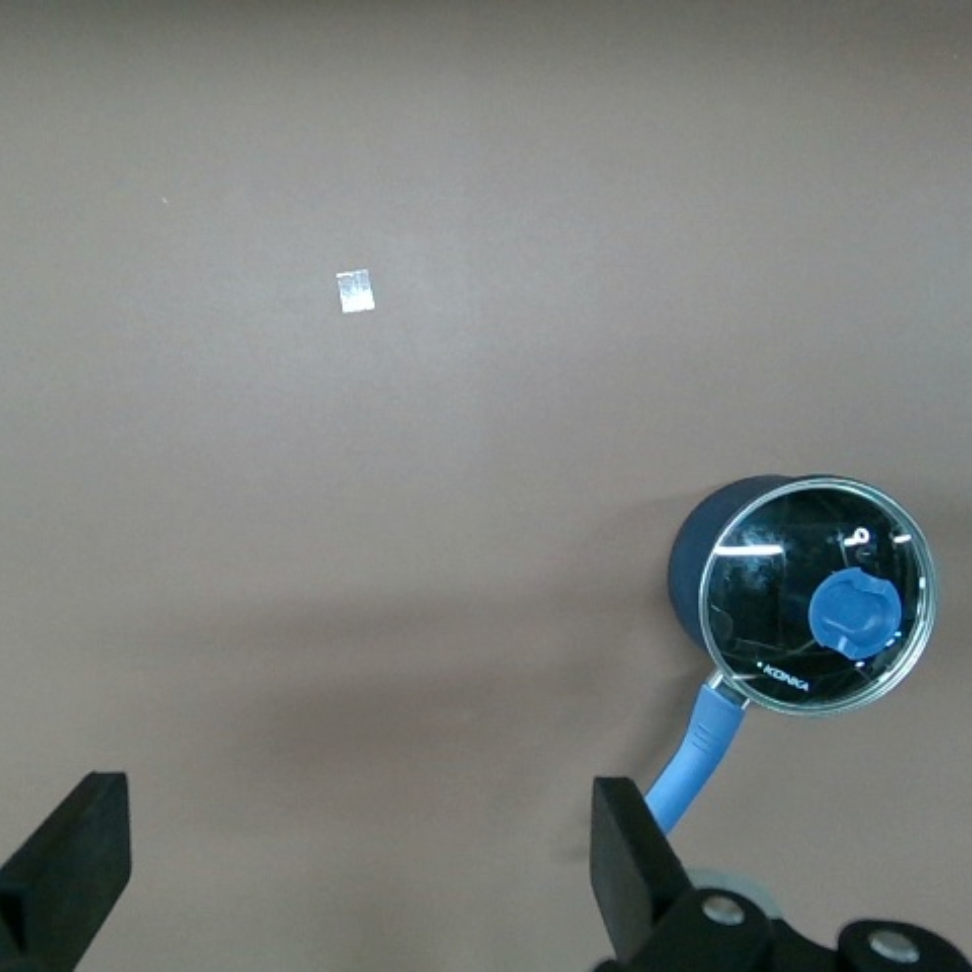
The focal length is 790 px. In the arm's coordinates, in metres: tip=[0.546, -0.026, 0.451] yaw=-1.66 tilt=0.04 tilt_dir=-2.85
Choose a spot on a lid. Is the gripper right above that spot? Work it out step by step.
Lid: pixel (819, 588)
Spot straight below the gripper: (393, 504)
Gap right in the picture ≈ 0.275 m
Gap up in the picture ≈ -0.045 m
Picture right, in the arm's axes = (cos(yaw), sin(yaw)) = (cos(-1.66), sin(-1.66)) = (-0.089, -0.996)
Picture up, in the arm's axes = (-sin(yaw), cos(yaw)) = (0.996, -0.089)
Move = gap right · picture right + gap up · picture up = 0.275 · (-0.089, -0.996) + (-0.045) · (0.996, -0.089) = (-0.069, -0.270) m
New position = tip + move = (0.546, -0.026) + (-0.069, -0.270) = (0.477, -0.296) m
Distance to move = √((-0.069)² + (-0.270)²) = 0.279 m
Lined up (within 0.02 m)? 0.279 ≥ 0.02, so no
